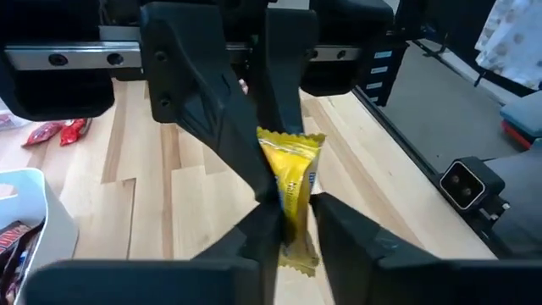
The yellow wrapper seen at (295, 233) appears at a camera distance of 9.6 centimeters.
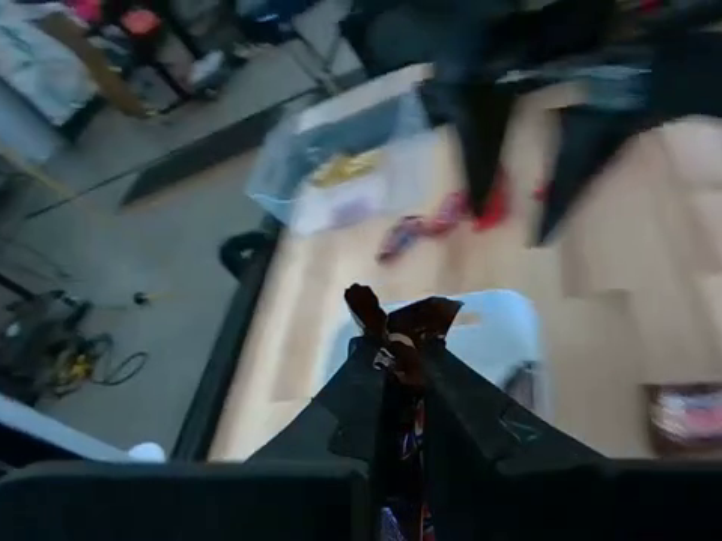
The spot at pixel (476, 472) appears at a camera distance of 6.0 centimeters.
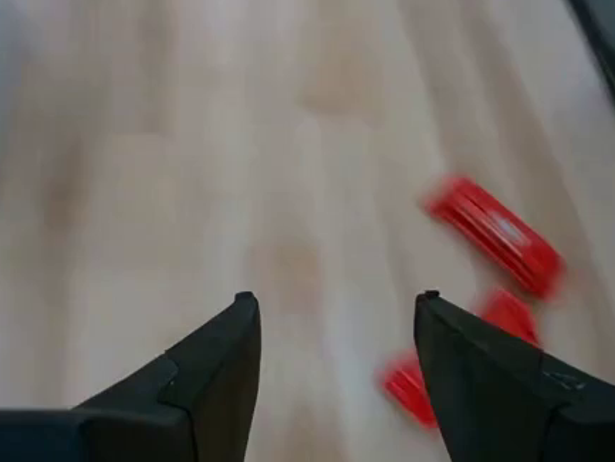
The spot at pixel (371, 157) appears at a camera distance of 29.8 centimeters.
